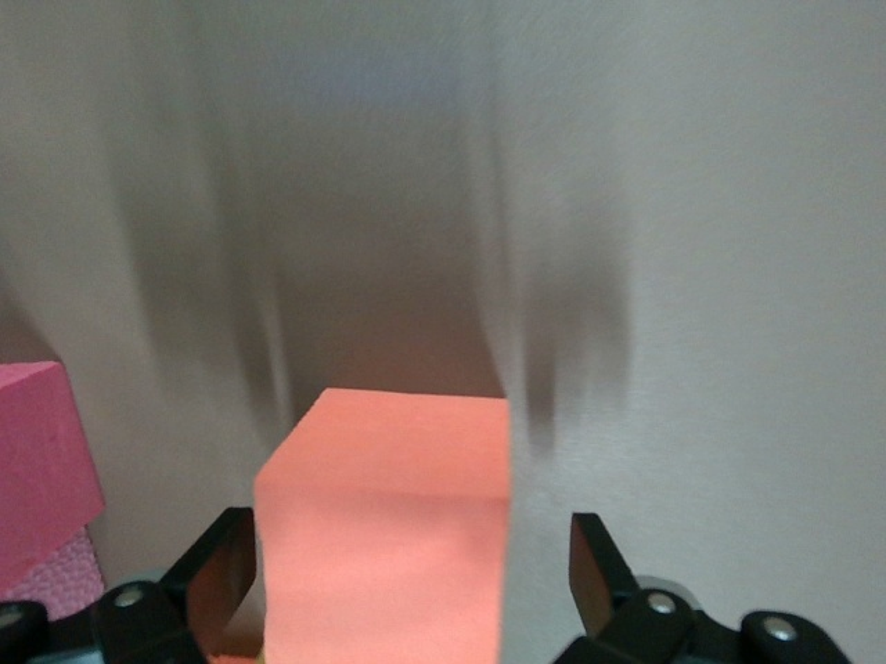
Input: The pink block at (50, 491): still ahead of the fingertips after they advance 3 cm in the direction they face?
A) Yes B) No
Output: B
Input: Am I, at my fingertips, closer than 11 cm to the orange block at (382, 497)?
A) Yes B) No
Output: A
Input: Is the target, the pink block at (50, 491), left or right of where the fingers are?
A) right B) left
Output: B
